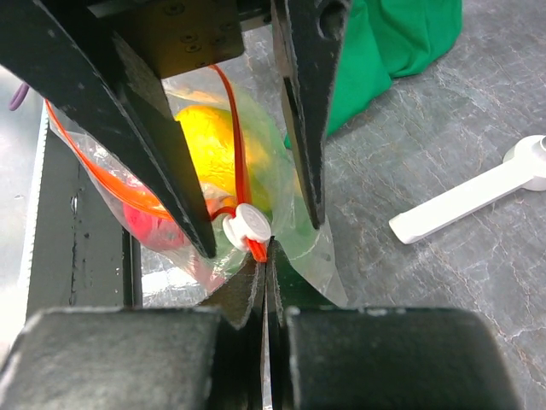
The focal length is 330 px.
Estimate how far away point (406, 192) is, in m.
0.383
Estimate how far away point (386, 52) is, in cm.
43.7
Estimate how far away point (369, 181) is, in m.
0.395
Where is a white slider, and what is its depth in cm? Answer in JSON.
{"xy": [249, 224], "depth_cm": 12.8}
